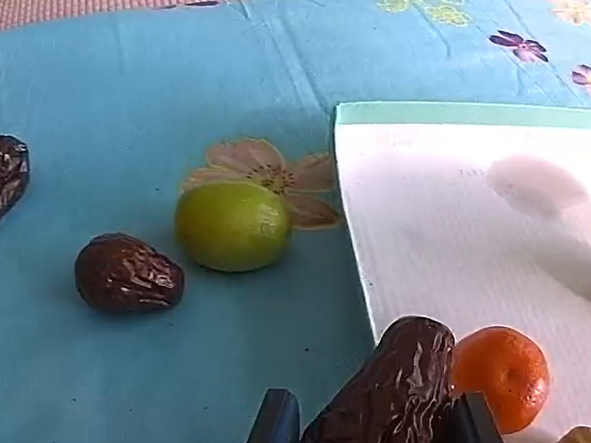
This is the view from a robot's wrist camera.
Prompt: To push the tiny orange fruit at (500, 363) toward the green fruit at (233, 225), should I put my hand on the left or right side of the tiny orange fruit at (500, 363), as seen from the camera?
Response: right

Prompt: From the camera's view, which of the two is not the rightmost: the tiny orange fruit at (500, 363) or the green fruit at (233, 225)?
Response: the green fruit

